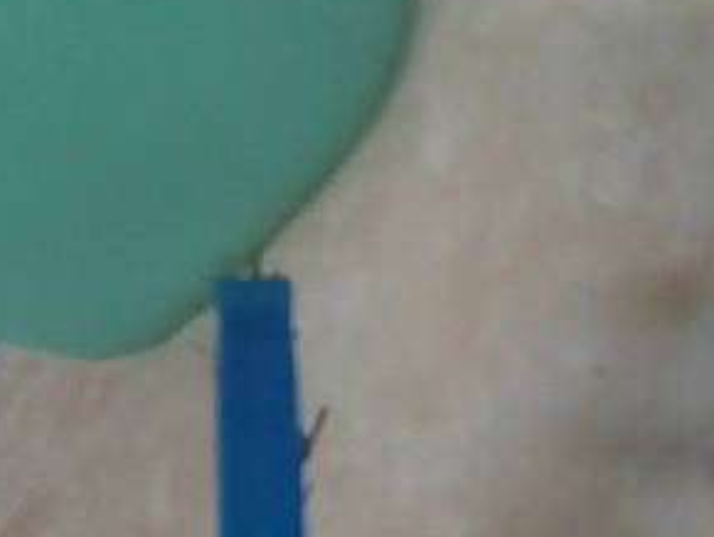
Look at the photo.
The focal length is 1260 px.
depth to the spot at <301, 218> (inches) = 13.5
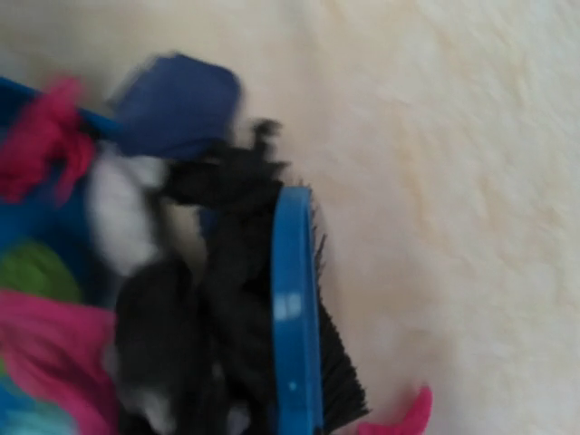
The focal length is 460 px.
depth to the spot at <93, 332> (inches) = 5.4
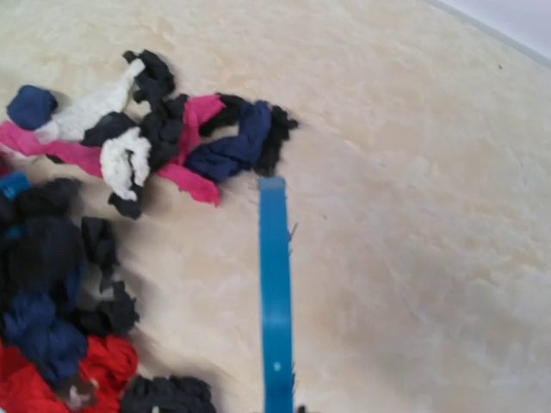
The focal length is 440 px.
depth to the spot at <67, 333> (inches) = 9.2
